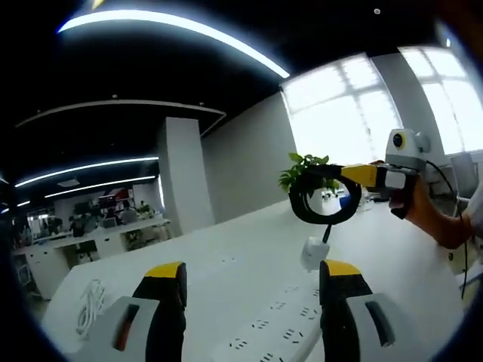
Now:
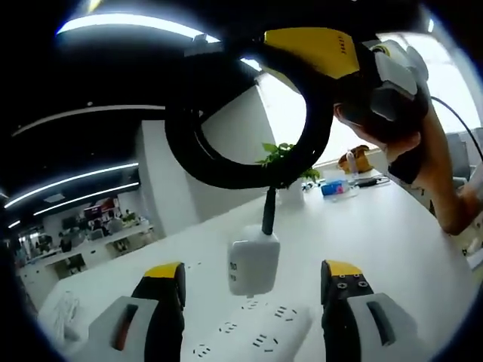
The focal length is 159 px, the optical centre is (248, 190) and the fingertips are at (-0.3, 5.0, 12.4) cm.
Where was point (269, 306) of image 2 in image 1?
[295, 307]
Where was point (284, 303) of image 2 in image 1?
[307, 305]
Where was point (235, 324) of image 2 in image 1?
[266, 321]
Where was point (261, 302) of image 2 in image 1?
[288, 303]
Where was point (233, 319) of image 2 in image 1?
[264, 317]
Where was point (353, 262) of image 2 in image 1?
[353, 262]
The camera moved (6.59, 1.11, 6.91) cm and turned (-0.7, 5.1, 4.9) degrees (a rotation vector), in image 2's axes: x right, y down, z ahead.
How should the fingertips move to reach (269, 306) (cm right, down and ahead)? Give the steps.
In image 1: (295, 307)
Lens distortion: too large to triangulate
Depth by eye ~ 18.0 cm
Right of the camera ~ 3.0 cm
Down from the camera ~ 16.4 cm
Offset = (right, down, depth) - fingertips = (3.0, 16.4, 18.0) - (-0.3, 5.0, 12.4) = (3.3, 11.4, 5.6) cm
Between the fingers? no
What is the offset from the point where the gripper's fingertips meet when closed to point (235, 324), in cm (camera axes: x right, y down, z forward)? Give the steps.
In image 1: (266, 321)
Lens distortion: too large to triangulate
Depth by eye ~ 15.3 cm
Right of the camera ~ -1.8 cm
Down from the camera ~ 17.6 cm
Offset = (right, down, depth) - fingertips = (-1.8, 17.6, 15.3) - (-0.3, 5.0, 12.4) = (-1.5, 12.6, 2.9) cm
Between the fingers? no
